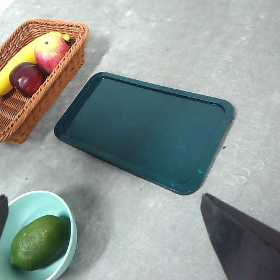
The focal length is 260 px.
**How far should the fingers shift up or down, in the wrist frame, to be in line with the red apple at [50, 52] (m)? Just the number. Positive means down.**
-0.045

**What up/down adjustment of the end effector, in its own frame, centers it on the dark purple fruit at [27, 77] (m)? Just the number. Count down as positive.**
-0.002

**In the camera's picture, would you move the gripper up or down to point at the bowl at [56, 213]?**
down

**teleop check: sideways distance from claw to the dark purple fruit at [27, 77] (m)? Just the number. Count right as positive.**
-0.143

